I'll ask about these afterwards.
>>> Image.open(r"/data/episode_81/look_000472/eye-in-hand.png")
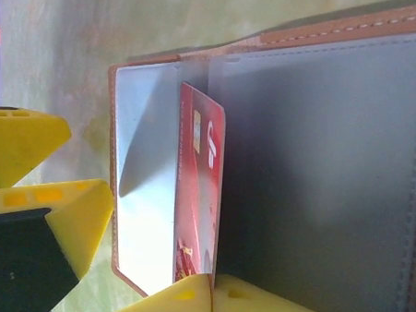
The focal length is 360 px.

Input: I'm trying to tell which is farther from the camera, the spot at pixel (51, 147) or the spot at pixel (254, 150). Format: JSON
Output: {"value": "spot at pixel (51, 147)"}
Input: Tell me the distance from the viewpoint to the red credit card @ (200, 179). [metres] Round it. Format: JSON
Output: {"value_m": 0.11}
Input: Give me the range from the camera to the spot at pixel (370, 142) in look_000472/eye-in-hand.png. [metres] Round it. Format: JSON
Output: {"value_m": 0.08}
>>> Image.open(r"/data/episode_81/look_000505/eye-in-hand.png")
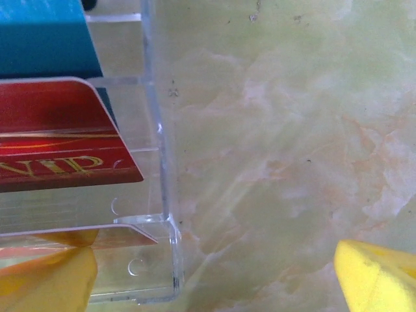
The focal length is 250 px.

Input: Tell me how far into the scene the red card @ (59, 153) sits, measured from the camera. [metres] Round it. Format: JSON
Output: {"value_m": 0.08}
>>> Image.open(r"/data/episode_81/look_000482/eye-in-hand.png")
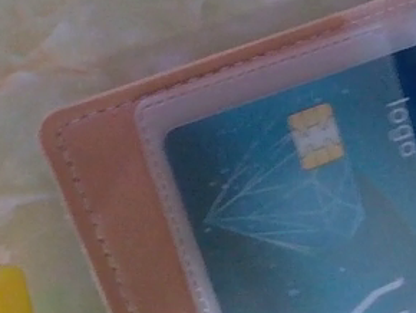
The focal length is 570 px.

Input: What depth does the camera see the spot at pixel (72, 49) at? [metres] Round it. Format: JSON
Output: {"value_m": 0.11}
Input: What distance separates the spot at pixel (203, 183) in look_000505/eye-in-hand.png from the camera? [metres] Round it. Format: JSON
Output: {"value_m": 0.12}
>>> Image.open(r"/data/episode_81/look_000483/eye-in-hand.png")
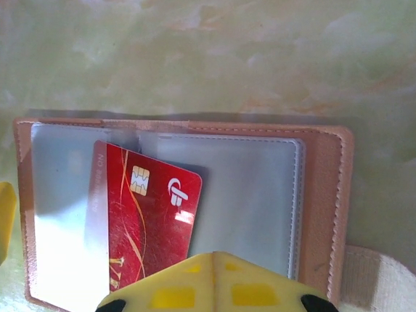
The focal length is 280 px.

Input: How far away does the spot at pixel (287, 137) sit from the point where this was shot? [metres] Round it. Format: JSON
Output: {"value_m": 0.10}
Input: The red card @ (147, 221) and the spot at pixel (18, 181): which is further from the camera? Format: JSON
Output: {"value": "spot at pixel (18, 181)"}
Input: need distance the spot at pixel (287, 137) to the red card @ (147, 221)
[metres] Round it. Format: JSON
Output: {"value_m": 0.07}
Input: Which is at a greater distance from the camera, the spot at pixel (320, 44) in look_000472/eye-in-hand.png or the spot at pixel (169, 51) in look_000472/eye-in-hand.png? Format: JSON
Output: {"value": "spot at pixel (169, 51) in look_000472/eye-in-hand.png"}
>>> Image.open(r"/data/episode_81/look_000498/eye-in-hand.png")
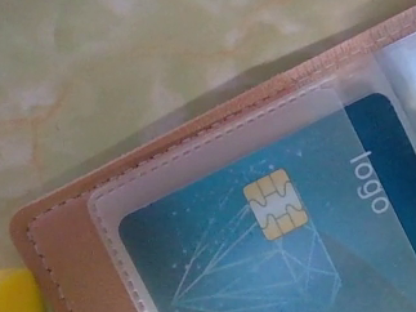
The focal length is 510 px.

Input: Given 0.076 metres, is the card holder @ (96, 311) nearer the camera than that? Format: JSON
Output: {"value": false}
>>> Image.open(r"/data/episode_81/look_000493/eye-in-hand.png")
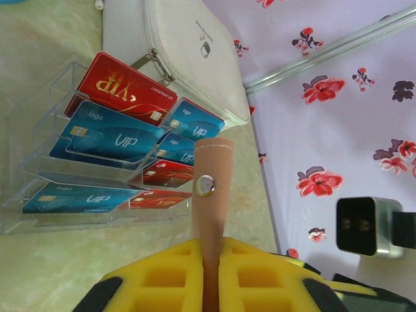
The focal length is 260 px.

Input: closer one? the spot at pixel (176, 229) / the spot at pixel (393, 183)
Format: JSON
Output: {"value": "spot at pixel (176, 229)"}
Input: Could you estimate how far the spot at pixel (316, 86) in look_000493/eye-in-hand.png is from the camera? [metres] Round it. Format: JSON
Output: {"value_m": 0.76}
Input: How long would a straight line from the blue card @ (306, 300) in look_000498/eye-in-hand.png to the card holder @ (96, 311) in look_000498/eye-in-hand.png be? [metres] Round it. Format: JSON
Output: {"value_m": 0.04}
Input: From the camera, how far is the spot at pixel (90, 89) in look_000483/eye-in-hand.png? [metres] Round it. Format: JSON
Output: {"value_m": 0.13}
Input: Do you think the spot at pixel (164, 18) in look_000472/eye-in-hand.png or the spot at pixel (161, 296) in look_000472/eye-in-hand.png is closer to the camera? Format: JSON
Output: {"value": "spot at pixel (161, 296) in look_000472/eye-in-hand.png"}
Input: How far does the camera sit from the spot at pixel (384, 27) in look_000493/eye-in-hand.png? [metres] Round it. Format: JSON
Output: {"value_m": 0.67}
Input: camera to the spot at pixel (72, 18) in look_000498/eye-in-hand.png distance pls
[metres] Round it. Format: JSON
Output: {"value_m": 0.10}
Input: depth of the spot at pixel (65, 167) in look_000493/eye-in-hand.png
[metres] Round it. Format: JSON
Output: {"value_m": 0.20}
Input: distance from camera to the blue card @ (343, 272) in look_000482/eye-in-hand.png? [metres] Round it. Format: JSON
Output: {"value_m": 0.11}
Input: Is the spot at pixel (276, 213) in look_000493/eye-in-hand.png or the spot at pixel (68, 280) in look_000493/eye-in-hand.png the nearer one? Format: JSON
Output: {"value": "spot at pixel (68, 280) in look_000493/eye-in-hand.png"}
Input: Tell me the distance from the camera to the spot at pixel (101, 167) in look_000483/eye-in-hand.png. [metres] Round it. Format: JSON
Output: {"value_m": 0.13}
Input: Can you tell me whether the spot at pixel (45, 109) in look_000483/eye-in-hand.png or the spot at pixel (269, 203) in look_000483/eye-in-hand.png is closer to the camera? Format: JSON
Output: {"value": "spot at pixel (269, 203) in look_000483/eye-in-hand.png"}
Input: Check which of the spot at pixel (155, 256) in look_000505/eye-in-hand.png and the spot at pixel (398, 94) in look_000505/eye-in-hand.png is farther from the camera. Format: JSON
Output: {"value": "spot at pixel (398, 94) in look_000505/eye-in-hand.png"}
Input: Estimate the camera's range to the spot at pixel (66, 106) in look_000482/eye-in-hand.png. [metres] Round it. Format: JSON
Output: {"value_m": 0.11}
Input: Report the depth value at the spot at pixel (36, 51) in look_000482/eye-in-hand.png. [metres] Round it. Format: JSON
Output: {"value_m": 0.11}
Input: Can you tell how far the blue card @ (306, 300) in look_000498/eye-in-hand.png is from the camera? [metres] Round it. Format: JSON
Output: {"value_m": 0.09}
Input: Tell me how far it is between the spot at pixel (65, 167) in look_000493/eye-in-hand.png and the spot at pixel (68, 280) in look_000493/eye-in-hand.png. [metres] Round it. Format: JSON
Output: {"value_m": 0.10}
